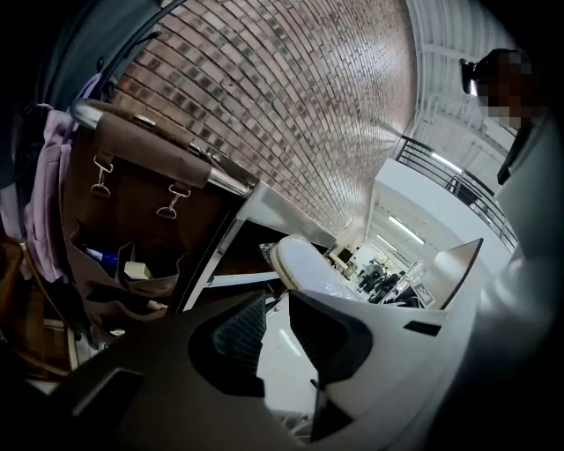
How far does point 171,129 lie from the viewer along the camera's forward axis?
1.282 ft

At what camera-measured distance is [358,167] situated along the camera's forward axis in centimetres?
157.7

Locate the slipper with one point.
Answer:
[304,265]

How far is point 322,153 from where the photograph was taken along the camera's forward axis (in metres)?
1.021

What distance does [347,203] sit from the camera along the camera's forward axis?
82.11 inches

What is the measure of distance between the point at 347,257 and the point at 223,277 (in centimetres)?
548.4

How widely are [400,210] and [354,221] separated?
4.215 feet

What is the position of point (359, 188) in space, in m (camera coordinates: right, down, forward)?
(1.380, -0.577, 2.060)

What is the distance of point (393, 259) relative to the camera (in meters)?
5.223

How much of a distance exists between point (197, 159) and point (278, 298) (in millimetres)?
1022

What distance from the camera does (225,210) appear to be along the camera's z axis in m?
0.237

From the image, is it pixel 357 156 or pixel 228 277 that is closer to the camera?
pixel 228 277

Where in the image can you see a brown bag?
(133,221)

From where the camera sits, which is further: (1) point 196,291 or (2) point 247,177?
(1) point 196,291

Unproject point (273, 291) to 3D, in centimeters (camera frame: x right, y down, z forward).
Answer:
(-4.2, 53.7, 96.6)

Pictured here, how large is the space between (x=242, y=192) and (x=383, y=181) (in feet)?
10.069

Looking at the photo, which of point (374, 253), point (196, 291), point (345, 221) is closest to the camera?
point (196, 291)

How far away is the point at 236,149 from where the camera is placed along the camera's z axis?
0.620m

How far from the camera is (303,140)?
829 millimetres
